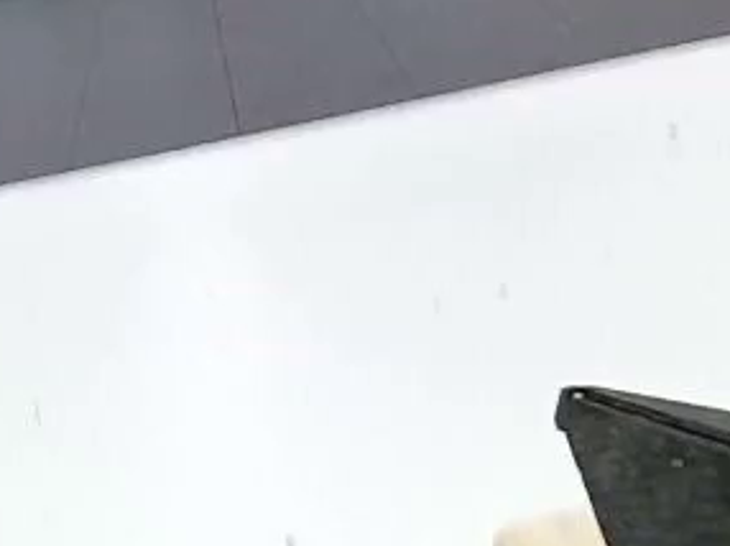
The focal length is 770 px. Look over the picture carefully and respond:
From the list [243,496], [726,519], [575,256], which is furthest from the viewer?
[575,256]

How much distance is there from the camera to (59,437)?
0.244 metres

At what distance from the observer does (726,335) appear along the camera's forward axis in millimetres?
256

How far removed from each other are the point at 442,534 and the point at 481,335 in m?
0.083

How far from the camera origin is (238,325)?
28.4 cm

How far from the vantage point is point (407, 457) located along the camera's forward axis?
225mm

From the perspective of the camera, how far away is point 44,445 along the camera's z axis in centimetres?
24.1

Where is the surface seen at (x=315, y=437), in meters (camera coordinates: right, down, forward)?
(-0.015, 0.051, 0.235)

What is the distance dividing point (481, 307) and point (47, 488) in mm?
159

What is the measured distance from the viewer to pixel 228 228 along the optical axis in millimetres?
342

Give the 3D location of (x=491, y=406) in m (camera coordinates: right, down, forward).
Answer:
(0.038, 0.041, 0.239)

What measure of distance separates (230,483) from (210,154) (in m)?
0.224

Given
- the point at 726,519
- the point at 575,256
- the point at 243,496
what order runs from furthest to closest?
the point at 575,256, the point at 243,496, the point at 726,519

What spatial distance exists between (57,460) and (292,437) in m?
0.078

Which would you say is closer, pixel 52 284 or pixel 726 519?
pixel 726 519

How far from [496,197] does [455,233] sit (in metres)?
0.029

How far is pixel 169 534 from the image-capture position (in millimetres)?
207

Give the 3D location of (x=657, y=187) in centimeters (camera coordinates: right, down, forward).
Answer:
(11.1, -3.1, 32.8)

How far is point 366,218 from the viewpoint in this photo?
335 millimetres

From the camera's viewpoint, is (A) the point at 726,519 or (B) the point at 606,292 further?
(B) the point at 606,292

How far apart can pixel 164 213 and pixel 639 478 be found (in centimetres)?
30.6

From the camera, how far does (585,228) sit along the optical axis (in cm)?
31.2

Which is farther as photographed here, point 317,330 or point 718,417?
point 317,330
